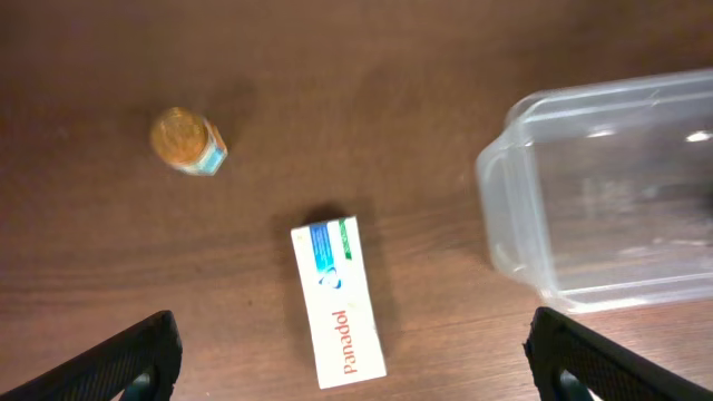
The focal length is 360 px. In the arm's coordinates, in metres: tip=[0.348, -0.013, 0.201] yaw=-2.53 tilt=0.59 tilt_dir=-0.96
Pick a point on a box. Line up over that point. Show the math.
Box: at (338, 301)
Going straight down, the gripper lands at: (355, 278)
Gap right in the image: about -0.013 m
Gap up in the image: about -0.017 m
Image right, in the arm's axes = (cos(yaw), sin(yaw)) = (cos(-2.53), sin(-2.53)) = (-0.819, -0.574)
Image up, in the arm's axes = (-sin(yaw), cos(yaw)) = (0.574, -0.819)
Move = gap right * image right + gap up * image up = -0.013 * (-0.819, -0.574) + (-0.017) * (0.574, -0.819) = (0.001, 0.021) m
Target = tip + move = (0.348, -0.013) + (0.001, 0.021) = (0.349, 0.008) m
Distance to move = sqrt(0.001^2 + 0.021^2) = 0.021 m
Lined up already (within 0.02 m)? 0.021 >= 0.02, so no
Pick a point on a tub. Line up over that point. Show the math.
Tub: at (613, 191)
Going straight down, the gripper lands at: (355, 278)
Gap right in the image: about 0.224 m
Gap up in the image: about 0.076 m
Image right, in the arm's axes = (cos(yaw), sin(yaw)) = (cos(-2.53), sin(-2.53)) = (-0.819, -0.574)
Image up, in the arm's axes = (-sin(yaw), cos(yaw)) = (0.574, -0.819)
Move = gap right * image right + gap up * image up = 0.224 * (-0.819, -0.574) + 0.076 * (0.574, -0.819) = (-0.140, -0.191) m
Target = tip + move = (0.348, -0.013) + (-0.140, -0.191) = (0.208, -0.204) m
Distance to move = sqrt((-0.140)^2 + (-0.191)^2) = 0.237 m
Lined up already (within 0.02 m)? 0.237 >= 0.02, so no
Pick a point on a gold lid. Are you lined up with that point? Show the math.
Gold lid: at (186, 142)
Going straight down, the gripper lands at: (355, 278)
Gap right in the image: about -0.122 m
Gap up in the image: about 0.096 m
Image right, in the arm's axes = (cos(yaw), sin(yaw)) = (cos(-2.53), sin(-2.53)) = (-0.819, -0.574)
Image up, in the arm's axes = (-sin(yaw), cos(yaw)) = (0.574, -0.819)
Move = gap right * image right + gap up * image up = -0.122 * (-0.819, -0.574) + 0.096 * (0.574, -0.819) = (0.155, -0.009) m
Target = tip + move = (0.348, -0.013) + (0.155, -0.009) = (0.503, -0.022) m
Distance to move = sqrt(0.155^2 + (-0.009)^2) = 0.155 m
Lined up (within 0.02 m)? 0.155 >= 0.02, so no
